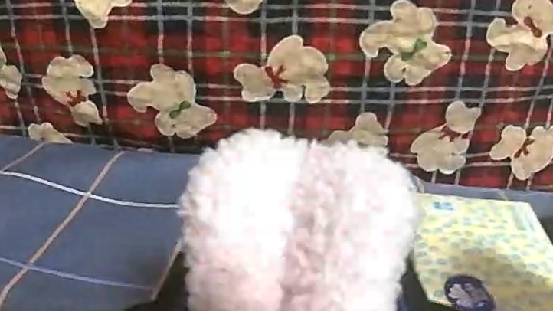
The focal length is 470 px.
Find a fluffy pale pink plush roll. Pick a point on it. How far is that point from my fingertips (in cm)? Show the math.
Where the fingertips would meet: at (289, 269), depth ≈ 13.1 cm
Fluffy pale pink plush roll: at (297, 233), depth ≈ 10.8 cm
Forward = object depth - fingertip depth = 10.8 - 13.1 = -2.3 cm
Right of the fingertips ≈ 0.2 cm
Down from the fingertips ≈ -1.5 cm
Straight-line distance = sqrt(forward^2 + right^2 + down^2) = sqrt((-2.3)^2 + 0.2^2 + (-1.5)^2) = 2.8 cm
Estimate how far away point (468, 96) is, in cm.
38.9
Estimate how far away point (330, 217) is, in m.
0.108
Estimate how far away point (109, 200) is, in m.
0.336
